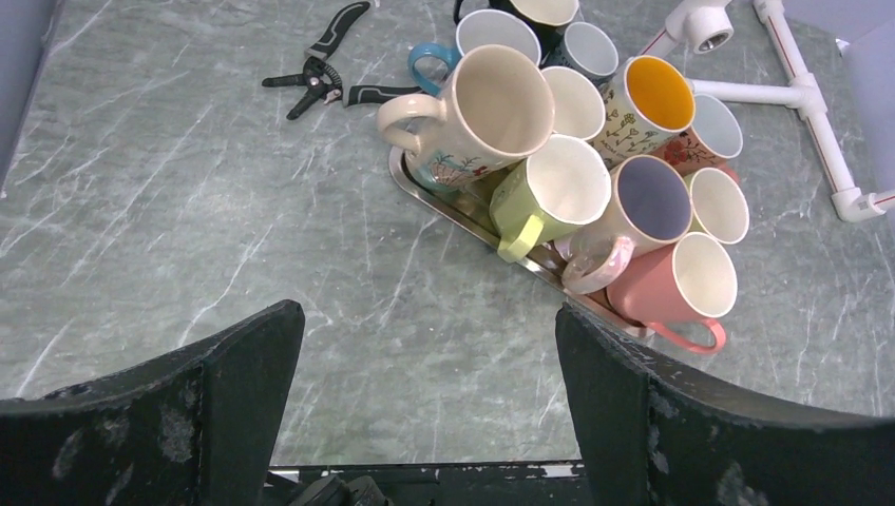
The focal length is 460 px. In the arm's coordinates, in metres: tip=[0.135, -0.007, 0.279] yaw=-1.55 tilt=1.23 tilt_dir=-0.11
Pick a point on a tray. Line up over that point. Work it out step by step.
Tray: pixel (461, 206)
Where the gripper would land: (333, 367)
Offset right in the image ≈ 0.116 m
Offset up in the image ≈ 0.169 m
Image right, in the arm's axes = (cos(yaw), sin(yaw)) = (cos(-1.55), sin(-1.55)) = (0.021, -1.000)
Image up, in the arm's axes = (-sin(yaw), cos(yaw)) = (1.000, 0.021)
Move = offset right × image right + offset up × image up = 0.116 × (0.021, -1.000) + 0.169 × (1.000, 0.021) = (0.171, -0.112) m
New position = tip + move = (0.135, -0.007) + (0.171, -0.112) = (0.306, -0.119) m
Length of the move = √(0.171² + (-0.112)²) = 0.204 m
Already lined up (within 0.02 m)? 0.204 ≥ 0.02, so no
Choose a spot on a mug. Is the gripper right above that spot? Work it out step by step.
Mug: pixel (486, 125)
Where the gripper would land: (333, 367)
Offset right in the image ≈ 0.110 m
Offset up in the image ≈ 0.216 m
Image right, in the arm's axes = (cos(yaw), sin(yaw)) = (cos(-1.55), sin(-1.55)) = (0.021, -1.000)
Image up, in the arm's axes = (-sin(yaw), cos(yaw)) = (1.000, 0.021)
Move = offset right × image right + offset up × image up = 0.110 × (0.021, -1.000) + 0.216 × (1.000, 0.021) = (0.218, -0.105) m
New position = tip + move = (0.135, -0.007) + (0.218, -0.105) = (0.353, -0.112) m
Length of the move = √(0.218² + (-0.105)²) = 0.242 m
Lined up (within 0.02 m)? 0.242 ≥ 0.02, so no
